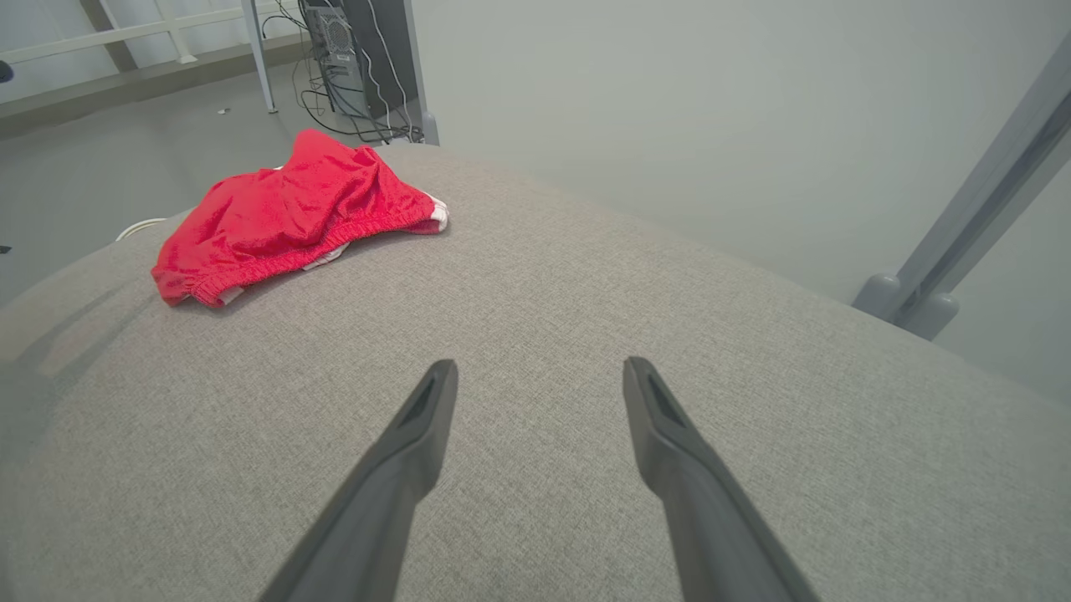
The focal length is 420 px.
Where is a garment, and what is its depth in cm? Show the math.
Position in the image: (294, 213)
Edge pixels: (159, 252), (395, 174)
Span in pixels = sqrt((395 - 159)**2 + (252 - 174)**2) = 249 px
Real span ~ 19.3 cm
Distance from the camera = focal length * real span / span in pixels = 420 * 19.3 / 249 = 32.6 cm
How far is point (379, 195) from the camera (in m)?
0.359
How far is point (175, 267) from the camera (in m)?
0.301
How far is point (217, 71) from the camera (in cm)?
222.5
